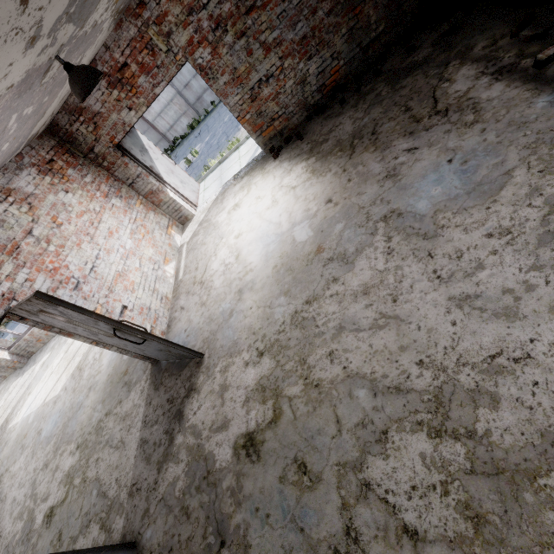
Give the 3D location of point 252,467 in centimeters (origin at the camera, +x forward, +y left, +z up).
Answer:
(279, 25, -192)

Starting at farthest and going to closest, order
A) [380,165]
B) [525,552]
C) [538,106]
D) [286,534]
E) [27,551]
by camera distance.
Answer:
1. [27,551]
2. [380,165]
3. [538,106]
4. [286,534]
5. [525,552]

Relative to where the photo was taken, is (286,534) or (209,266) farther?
(209,266)

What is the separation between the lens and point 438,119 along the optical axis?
351 cm

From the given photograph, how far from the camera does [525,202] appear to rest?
94.6 inches

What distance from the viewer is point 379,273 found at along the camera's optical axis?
2.96m

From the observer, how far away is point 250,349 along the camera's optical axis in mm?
3609

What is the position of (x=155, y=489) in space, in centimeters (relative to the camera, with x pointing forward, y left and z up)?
(346, 152, -266)

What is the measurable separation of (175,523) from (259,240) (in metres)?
3.83

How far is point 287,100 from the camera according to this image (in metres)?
5.59

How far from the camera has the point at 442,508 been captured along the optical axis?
181 cm

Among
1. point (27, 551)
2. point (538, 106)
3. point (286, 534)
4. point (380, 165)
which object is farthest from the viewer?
point (27, 551)

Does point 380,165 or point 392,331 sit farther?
point 380,165

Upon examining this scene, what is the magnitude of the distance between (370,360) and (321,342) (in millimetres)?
572

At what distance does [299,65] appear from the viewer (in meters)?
5.18

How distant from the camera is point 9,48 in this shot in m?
1.95

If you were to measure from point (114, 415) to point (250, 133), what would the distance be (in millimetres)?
6077

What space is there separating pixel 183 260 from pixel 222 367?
329 cm

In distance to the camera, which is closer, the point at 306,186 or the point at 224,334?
the point at 224,334

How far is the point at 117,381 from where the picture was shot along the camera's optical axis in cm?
546

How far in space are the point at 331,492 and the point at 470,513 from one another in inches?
38.2

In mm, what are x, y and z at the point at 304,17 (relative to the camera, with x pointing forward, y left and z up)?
(4707, -463, 4405)

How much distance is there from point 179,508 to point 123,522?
1.11 meters
